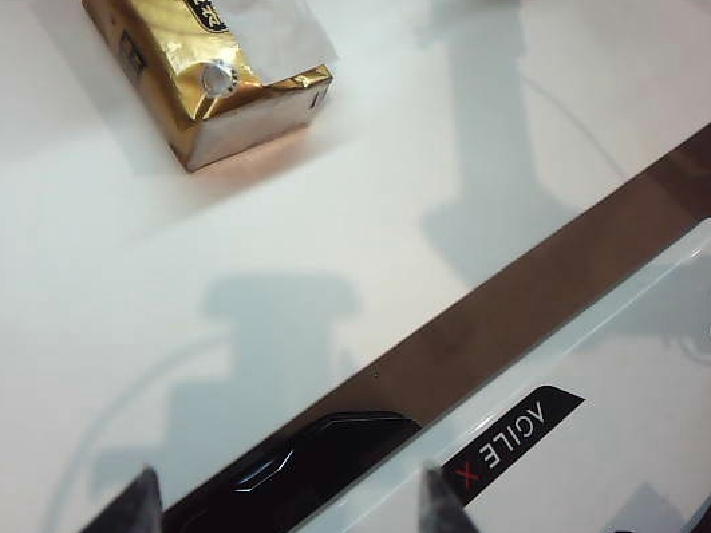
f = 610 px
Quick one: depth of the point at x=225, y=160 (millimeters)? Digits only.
402
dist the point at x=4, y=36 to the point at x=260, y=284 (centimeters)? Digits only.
22.2
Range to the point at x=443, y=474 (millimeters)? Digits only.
385
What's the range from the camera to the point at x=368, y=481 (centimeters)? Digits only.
37.4
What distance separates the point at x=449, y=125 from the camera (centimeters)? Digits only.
47.9
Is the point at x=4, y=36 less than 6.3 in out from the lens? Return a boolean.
false
